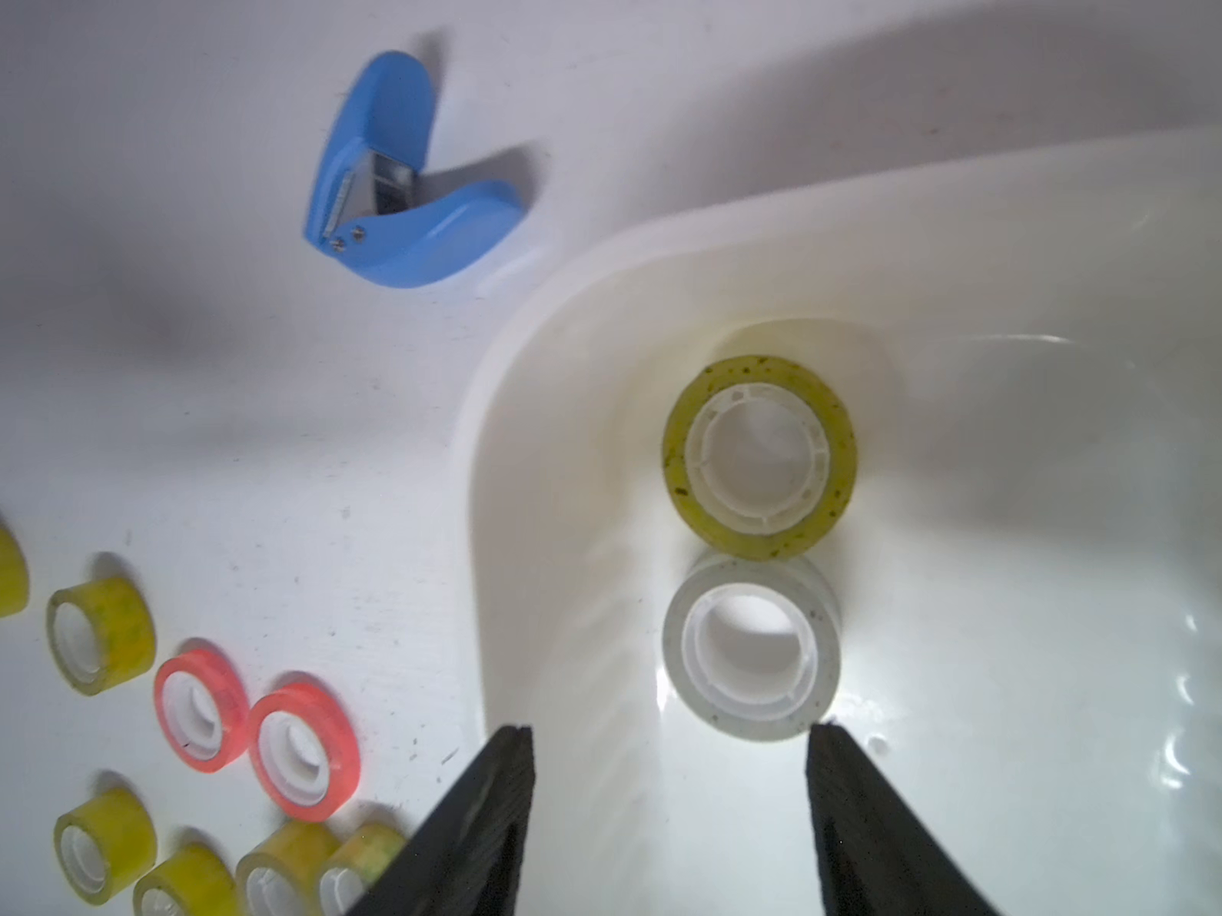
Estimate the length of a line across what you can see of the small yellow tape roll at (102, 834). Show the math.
Physical size ≈ 4.4 cm
Edges: (83, 804), (128, 885)
Size in the image = sqrt((128 - 83)^2 + (885 - 804)^2) = 93 px
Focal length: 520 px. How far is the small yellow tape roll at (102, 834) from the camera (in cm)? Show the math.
Depth = focal length * physical size / size in the image = 520 * 4.4 / 93 = 24.6 cm
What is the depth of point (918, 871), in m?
0.062
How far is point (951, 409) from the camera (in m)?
0.127
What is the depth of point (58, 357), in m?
0.239
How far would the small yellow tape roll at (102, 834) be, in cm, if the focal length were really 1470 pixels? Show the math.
Depth = focal length * physical size / size in the image = 1470 * 4.4 / 93 = 69.5 cm
